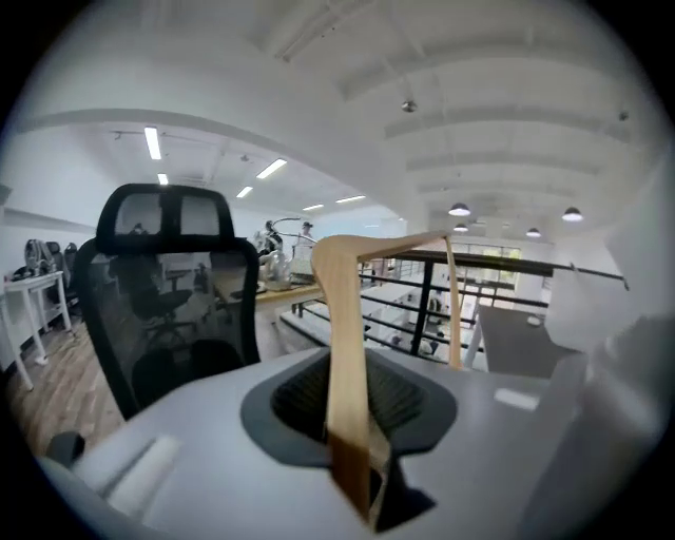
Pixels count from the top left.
Prompt: From the camera's viewpoint, is the spot at pixel column 457, row 139 closer in than the spot at pixel column 283, row 132?
Response: no

Prompt: Say the depth of the spot at pixel column 301, row 287. Answer in metres.
Response: 0.83 m

Prompt: Depth to the spot at pixel column 206, row 255, please. Answer in metres.
Response: 0.30 m

Prompt: How far away from the viewer does the spot at pixel column 275, row 334 sit (metres)?
Response: 1.61 m

Prompt: What distance separates the spot at pixel column 301, row 342 from the camera (metres)?
Response: 1.52 m

Prompt: What is the Euclidean distance between the spot at pixel column 283, row 132 and the spot at pixel column 206, row 255 (metres)?
Response: 1.83 m

